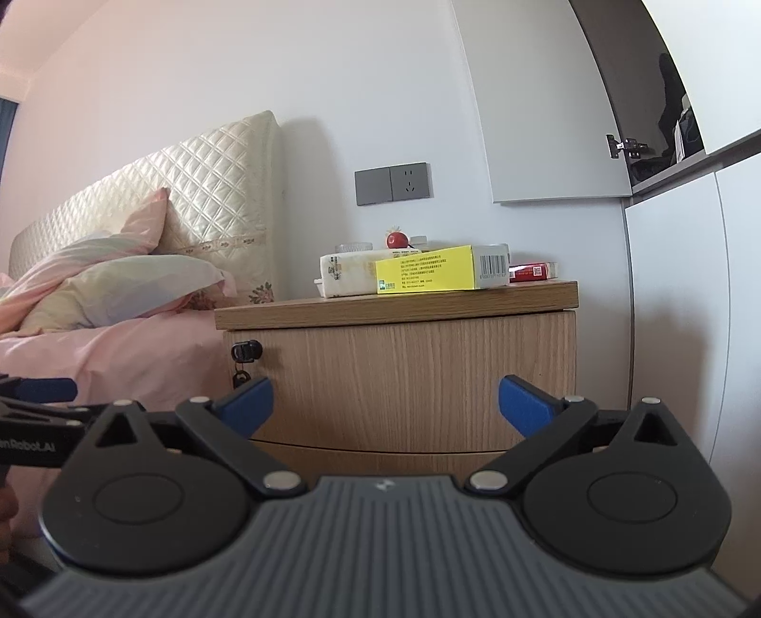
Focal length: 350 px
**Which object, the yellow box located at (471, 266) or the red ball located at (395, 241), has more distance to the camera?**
the red ball

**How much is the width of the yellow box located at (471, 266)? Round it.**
4 cm

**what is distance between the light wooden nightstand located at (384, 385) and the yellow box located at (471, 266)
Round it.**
15 cm

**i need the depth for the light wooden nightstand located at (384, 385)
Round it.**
35 cm

